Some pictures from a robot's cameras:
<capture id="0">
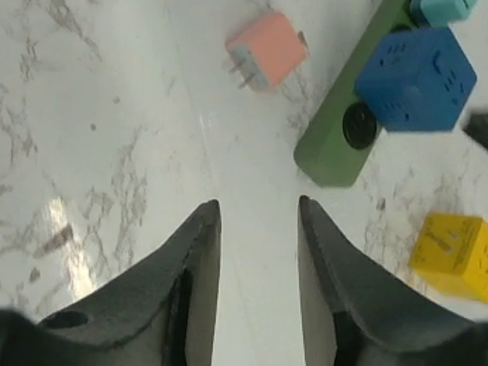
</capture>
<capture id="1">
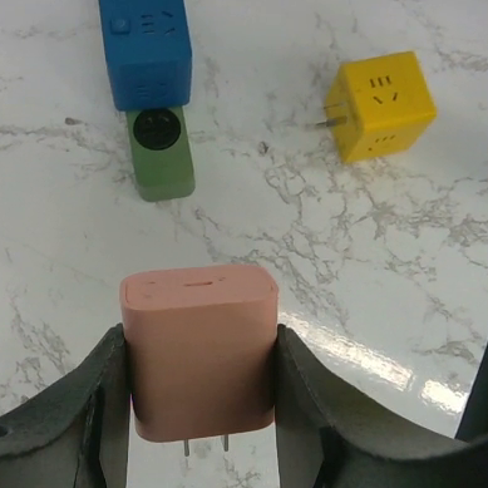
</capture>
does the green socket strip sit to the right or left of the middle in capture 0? right
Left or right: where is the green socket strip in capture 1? left
